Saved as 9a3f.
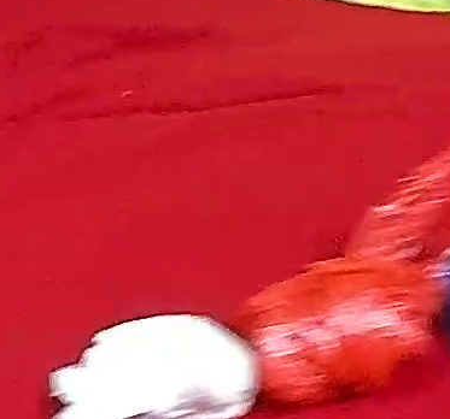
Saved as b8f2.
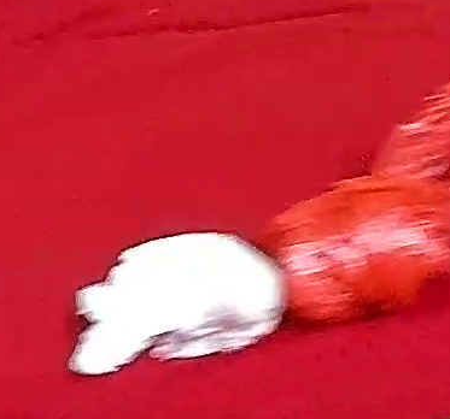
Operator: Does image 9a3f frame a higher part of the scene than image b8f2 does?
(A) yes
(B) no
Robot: A
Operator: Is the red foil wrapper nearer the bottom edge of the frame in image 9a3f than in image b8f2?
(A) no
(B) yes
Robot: B
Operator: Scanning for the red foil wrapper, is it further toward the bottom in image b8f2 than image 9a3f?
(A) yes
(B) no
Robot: B
